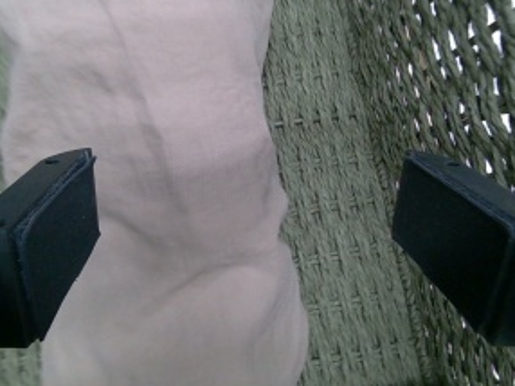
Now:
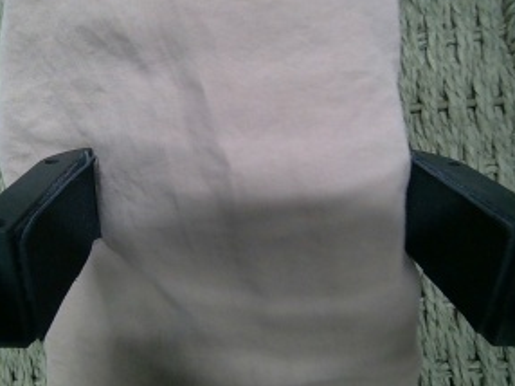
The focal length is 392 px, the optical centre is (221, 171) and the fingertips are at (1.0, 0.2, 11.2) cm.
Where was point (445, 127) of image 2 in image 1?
[319, 133]
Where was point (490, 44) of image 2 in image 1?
[343, 76]
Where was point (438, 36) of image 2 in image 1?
[308, 72]
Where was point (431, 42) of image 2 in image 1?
[304, 76]
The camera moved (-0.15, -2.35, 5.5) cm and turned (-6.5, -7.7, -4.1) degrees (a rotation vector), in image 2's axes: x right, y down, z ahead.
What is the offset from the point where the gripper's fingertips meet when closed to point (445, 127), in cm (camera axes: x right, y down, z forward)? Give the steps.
Same point in image 1: (319, 133)
Lens distortion: small
Corrected for the turn = (319, 133) rotated by (6.5, 7.7, 4.1) degrees = (384, 94)
Disparity in x = 384 - 445 = -61 px
Pixels from centre = 384 - 221 = 163 px
Depth = (focal length * move right - pixels from centre * move ahead) / disparity = (392 * (-0.15) - 163 * 5.5) / (-61) = (-58.8 - 896.5) / (-61) = -955.3 / (-61) = 15.7 cm
Right of the camera = (x - centre x) * depth / focal length = (445 - 221) * 15.7 / 392 = 9.0 cm
Down from the camera = (y - centre y) * depth / focal length = (127 - 171) * 15.7 / 392 = -1.8 cm
From the fingertips = (right, down, depth) - fingertips = (9.0, -1.8, 15.7) - (1.0, 0.2, 11.2) = (8.0, -2.0, 4.5) cm
Between the fingers? no
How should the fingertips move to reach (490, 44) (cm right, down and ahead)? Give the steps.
Same point in image 1: (343, 76)
Lens distortion: small
Corrected for the turn = (343, 76) rotated by (6.5, 7.7, 4.1) degrees = (418, 32)
Disparity in x = 418 - 490 = -72 px
Pixels from centre = 418 - 221 = 197 px
Depth = (focal length * move right - pixels from centre * move ahead) / disparity = (392 * (-0.15) - 197 * 5.5) / (-72) = (-58.8 - 1083.5) / (-72) = -1142.3 / (-72) = 15.9 cm
Right of the camera ~ 11.1 cm
Down from the camera ~ -5.2 cm
From the fingertips = (right, down, depth) - fingertips = (11.1, -5.2, 15.9) - (1.0, 0.2, 11.2) = (10.1, -5.4, 4.7) cm
Between the fingers? no
